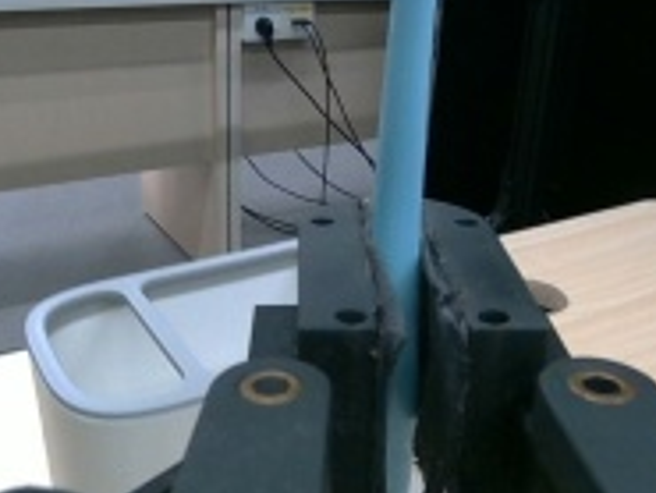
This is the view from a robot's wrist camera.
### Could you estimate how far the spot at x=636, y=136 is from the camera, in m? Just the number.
1.370

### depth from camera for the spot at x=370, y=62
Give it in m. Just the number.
1.819

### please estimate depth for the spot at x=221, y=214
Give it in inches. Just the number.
70.6

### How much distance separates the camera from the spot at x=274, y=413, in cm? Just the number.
6.8

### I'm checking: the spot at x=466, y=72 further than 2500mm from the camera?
No

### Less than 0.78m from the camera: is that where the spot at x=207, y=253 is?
No

